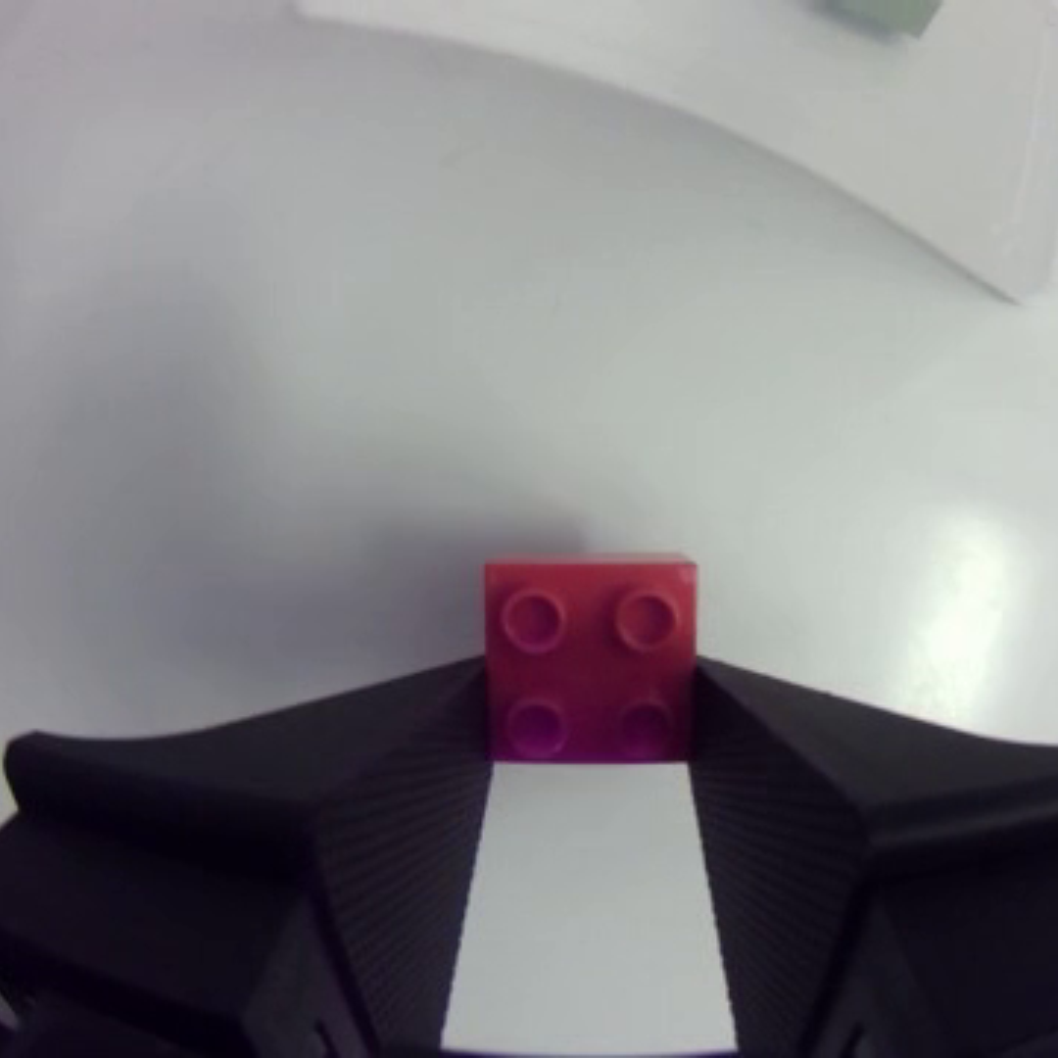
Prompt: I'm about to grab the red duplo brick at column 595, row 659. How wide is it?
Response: It measures about 3.1 cm.

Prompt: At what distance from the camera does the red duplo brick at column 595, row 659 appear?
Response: 9.7 cm or so.

